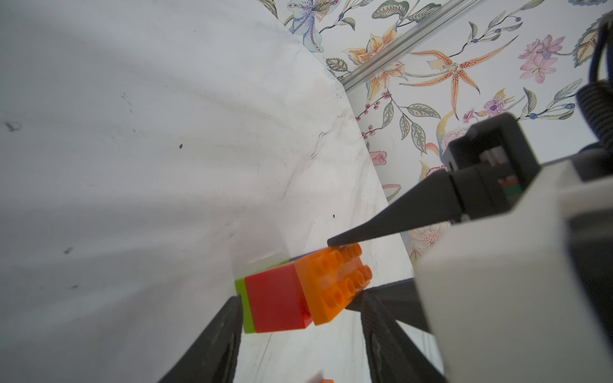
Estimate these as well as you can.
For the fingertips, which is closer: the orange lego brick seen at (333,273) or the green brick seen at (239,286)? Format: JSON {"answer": "orange lego brick"}
